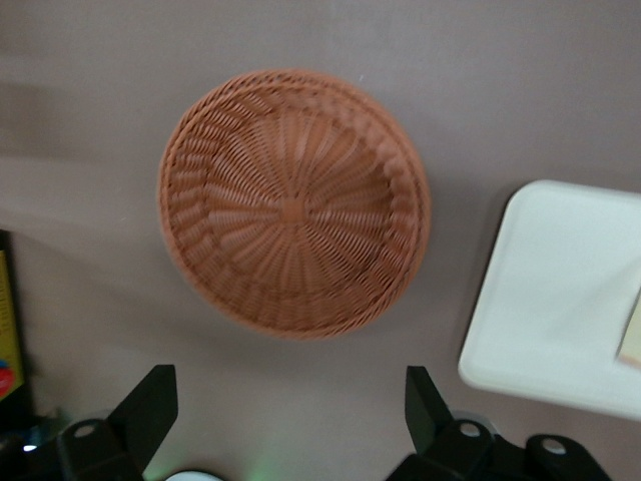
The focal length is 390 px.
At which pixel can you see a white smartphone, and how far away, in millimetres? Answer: I can't answer that: there isn't a white smartphone in the photo.
Locate the empty basket with one point. Answer: x=290, y=200
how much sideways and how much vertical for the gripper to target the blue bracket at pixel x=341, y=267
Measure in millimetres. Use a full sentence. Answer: The camera can't see the blue bracket from here.
Find any tray. Give the pixel, then the depth in millimetres. Answer: x=560, y=291, 447 millimetres
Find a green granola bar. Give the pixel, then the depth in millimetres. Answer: This image doesn't seem to have a green granola bar in it.
